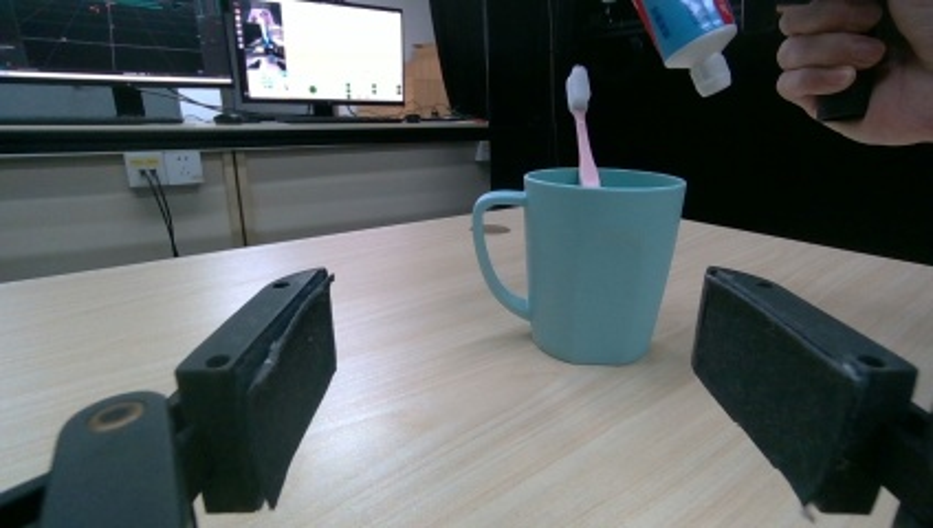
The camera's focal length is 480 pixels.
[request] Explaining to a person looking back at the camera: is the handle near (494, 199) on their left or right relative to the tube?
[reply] Right
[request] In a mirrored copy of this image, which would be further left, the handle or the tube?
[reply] The tube
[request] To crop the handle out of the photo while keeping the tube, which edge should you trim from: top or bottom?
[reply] Bottom
